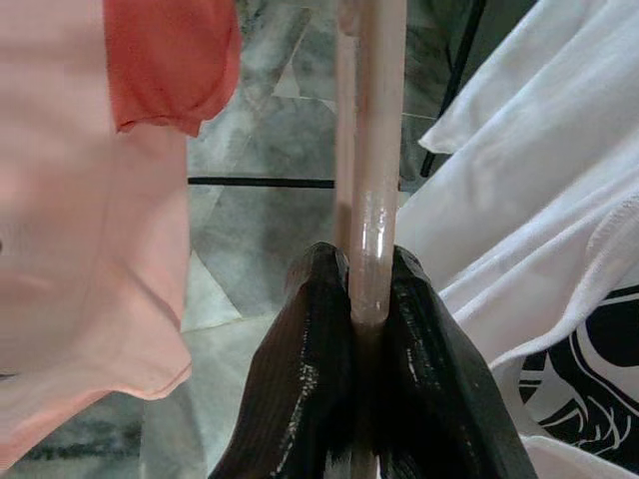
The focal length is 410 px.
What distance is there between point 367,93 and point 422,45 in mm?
1088

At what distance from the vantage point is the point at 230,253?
31.62 inches

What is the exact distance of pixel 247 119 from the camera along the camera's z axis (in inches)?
35.83

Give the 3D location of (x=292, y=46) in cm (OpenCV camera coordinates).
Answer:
(-7.1, -46.2, 99.0)

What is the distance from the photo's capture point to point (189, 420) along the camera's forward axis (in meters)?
0.681

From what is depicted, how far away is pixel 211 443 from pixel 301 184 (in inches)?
20.21

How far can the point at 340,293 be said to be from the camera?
0.230 feet

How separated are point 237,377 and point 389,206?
722 millimetres

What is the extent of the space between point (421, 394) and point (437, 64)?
1084 mm

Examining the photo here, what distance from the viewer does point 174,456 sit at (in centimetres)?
65.7

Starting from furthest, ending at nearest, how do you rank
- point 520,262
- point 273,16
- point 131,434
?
1. point 273,16
2. point 131,434
3. point 520,262

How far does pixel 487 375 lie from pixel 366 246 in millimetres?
27

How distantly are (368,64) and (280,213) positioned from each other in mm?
783

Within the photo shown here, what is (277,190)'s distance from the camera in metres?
0.856

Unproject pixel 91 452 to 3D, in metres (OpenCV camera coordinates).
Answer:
(-0.365, 0.344, 0.641)

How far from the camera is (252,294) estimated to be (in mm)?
782

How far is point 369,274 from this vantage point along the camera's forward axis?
6.8cm

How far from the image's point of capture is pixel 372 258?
0.222ft

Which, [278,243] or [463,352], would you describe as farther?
[278,243]

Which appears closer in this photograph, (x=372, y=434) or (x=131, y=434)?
(x=372, y=434)

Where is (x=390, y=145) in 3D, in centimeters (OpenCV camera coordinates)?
(1.1, -1.5, 6.6)

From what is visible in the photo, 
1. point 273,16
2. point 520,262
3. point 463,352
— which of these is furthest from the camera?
point 273,16

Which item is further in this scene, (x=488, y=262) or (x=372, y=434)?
(x=488, y=262)
